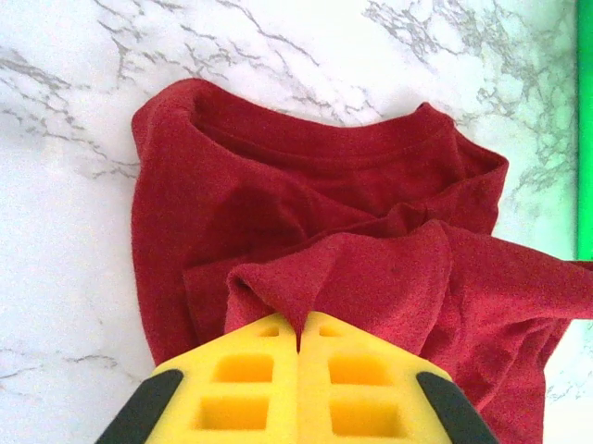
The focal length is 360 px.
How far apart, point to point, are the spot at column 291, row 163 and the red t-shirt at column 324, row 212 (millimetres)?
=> 31
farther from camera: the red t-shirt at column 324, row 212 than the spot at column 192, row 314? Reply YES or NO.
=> YES
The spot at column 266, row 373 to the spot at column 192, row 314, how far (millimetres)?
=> 91
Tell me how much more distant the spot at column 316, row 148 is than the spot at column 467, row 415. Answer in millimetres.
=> 139
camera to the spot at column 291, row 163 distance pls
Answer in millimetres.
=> 185
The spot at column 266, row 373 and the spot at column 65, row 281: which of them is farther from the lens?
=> spot at column 65, row 281
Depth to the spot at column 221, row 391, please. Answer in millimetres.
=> 60
